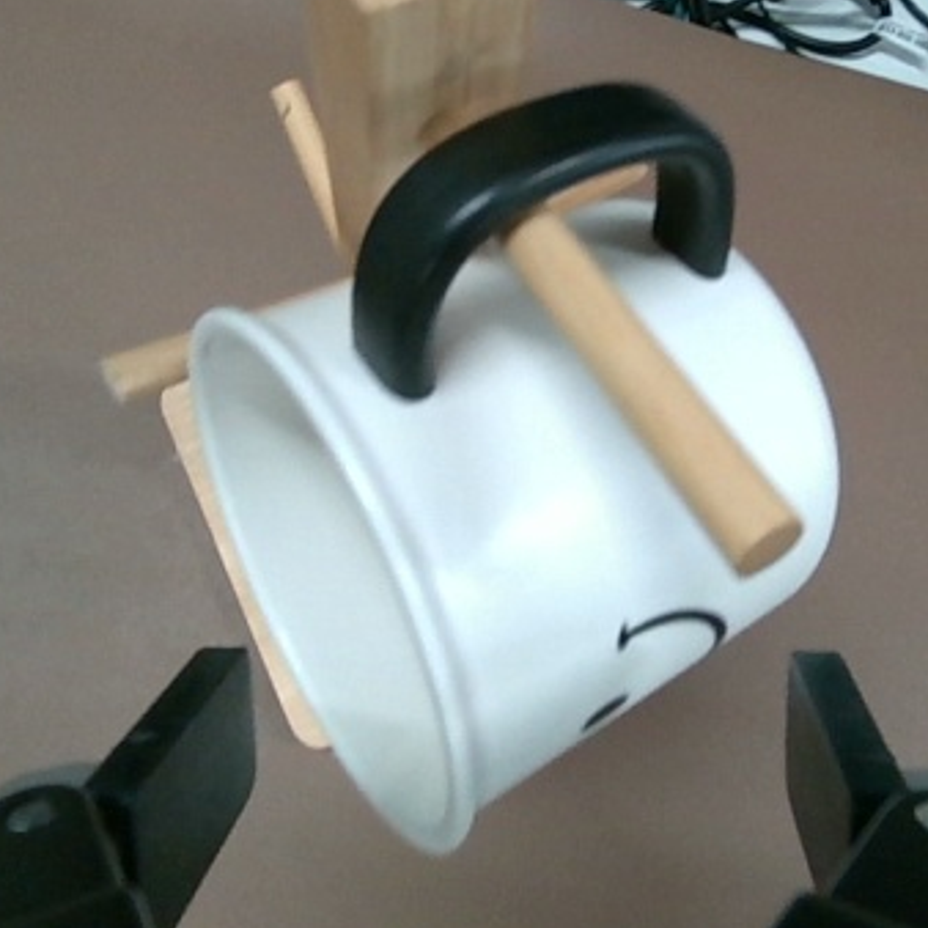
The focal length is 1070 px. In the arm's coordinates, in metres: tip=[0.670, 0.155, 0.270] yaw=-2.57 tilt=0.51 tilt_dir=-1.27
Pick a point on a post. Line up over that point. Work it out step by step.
Post: at (413, 6)
Where the gripper would land: (518, 721)
Gap right in the picture: about -0.019 m
Gap up in the picture: about 0.079 m
Picture right, in the arm's axes = (cos(yaw), sin(yaw)) = (cos(-2.57), sin(-2.57)) = (-0.841, -0.541)
Picture up, in the arm's axes = (-sin(yaw), cos(yaw)) = (0.541, -0.841)
Move = gap right * picture right + gap up * picture up = -0.019 * (-0.841, -0.541) + 0.079 * (0.541, -0.841) = (0.059, -0.056) m
New position = tip + move = (0.670, 0.155) + (0.059, -0.056) = (0.729, 0.099) m
Distance to move = sqrt(0.059^2 + (-0.056)^2) = 0.081 m
Lined up before the move (within 0.02 m)? 0.081 >= 0.02, so no
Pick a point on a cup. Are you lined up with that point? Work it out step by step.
Cup: at (523, 528)
Where the gripper would land: (518, 721)
Gap right in the picture: about -0.002 m
Gap up in the picture: about 0.025 m
Picture right, in the arm's axes = (cos(yaw), sin(yaw)) = (cos(-2.57), sin(-2.57)) = (-0.841, -0.541)
Picture up, in the arm's axes = (-sin(yaw), cos(yaw)) = (0.541, -0.841)
Move = gap right * picture right + gap up * picture up = -0.002 * (-0.841, -0.541) + 0.025 * (0.541, -0.841) = (0.015, -0.020) m
New position = tip + move = (0.670, 0.155) + (0.015, -0.020) = (0.685, 0.135) m
Distance to move = sqrt(0.015^2 + (-0.020)^2) = 0.025 m
Lined up (within 0.02 m)? 0.025 >= 0.02, so no
